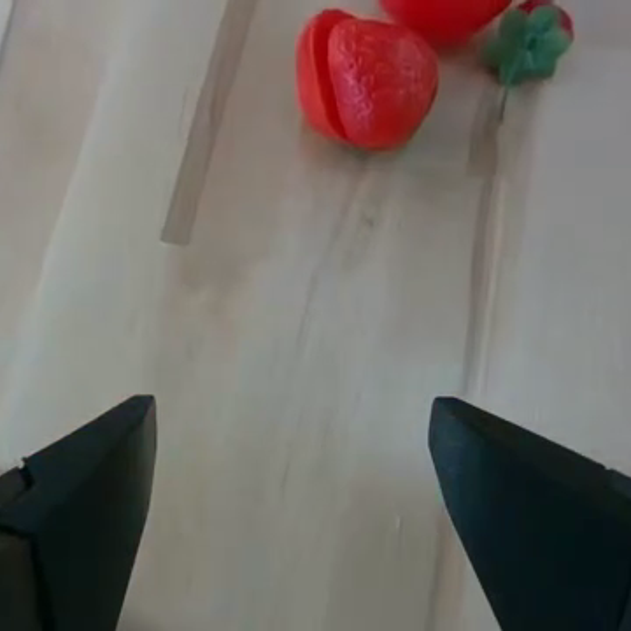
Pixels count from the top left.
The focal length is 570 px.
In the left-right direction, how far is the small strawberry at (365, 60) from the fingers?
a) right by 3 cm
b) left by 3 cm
a
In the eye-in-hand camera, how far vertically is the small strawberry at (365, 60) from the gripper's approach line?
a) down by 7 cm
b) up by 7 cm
b
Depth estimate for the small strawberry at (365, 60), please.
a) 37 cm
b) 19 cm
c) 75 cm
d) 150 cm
b
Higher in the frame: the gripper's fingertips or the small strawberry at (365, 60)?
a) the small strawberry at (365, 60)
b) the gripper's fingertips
a
